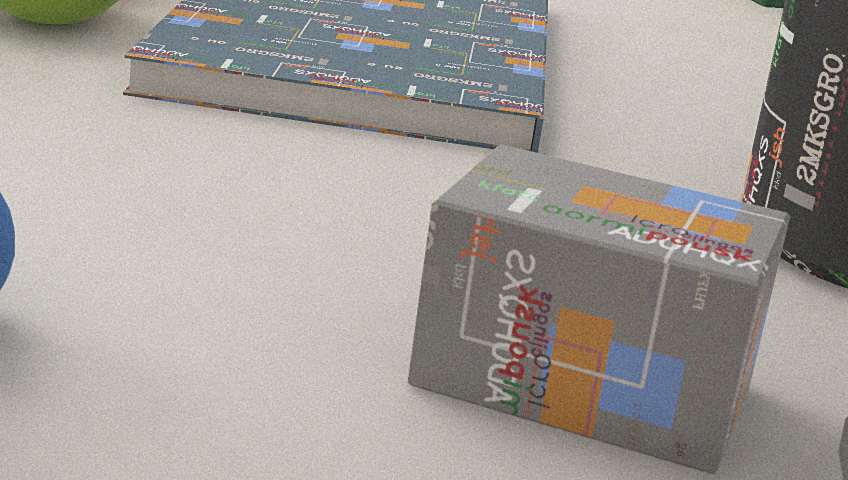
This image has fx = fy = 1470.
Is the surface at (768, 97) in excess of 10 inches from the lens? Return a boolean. true
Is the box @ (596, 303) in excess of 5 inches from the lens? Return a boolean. true
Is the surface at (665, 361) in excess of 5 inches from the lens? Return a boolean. true
